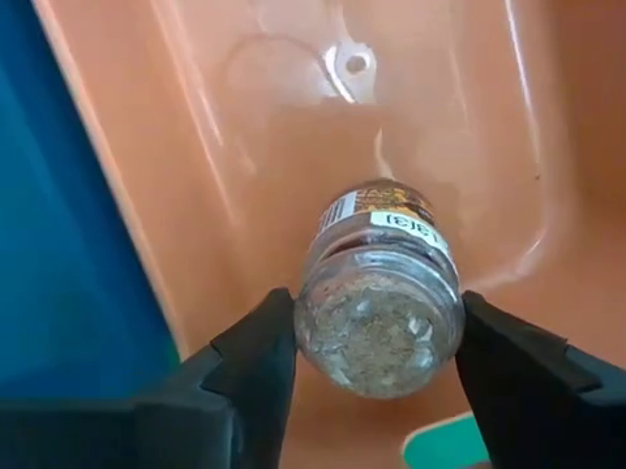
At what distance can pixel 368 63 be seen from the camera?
0.452 ft

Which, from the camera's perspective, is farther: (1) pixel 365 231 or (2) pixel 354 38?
(2) pixel 354 38

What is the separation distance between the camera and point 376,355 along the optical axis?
8.6 centimetres

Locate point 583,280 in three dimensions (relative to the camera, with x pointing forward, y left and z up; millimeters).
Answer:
(125, -84, -14)

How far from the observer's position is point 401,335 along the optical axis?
0.083m

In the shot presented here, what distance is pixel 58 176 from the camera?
0.476 feet

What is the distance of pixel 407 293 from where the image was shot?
0.080 m

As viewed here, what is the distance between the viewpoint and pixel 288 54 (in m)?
0.138

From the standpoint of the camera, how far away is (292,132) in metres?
0.141

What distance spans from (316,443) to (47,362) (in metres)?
0.107

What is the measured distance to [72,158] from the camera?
14.4 cm

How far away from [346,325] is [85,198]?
0.108 m

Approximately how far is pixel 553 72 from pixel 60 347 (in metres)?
0.191

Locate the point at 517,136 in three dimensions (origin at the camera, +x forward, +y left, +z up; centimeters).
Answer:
(14.1, -7.0, 3.4)

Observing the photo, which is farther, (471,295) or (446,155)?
(446,155)

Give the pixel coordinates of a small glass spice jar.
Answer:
[378,298]

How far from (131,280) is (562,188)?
151 mm
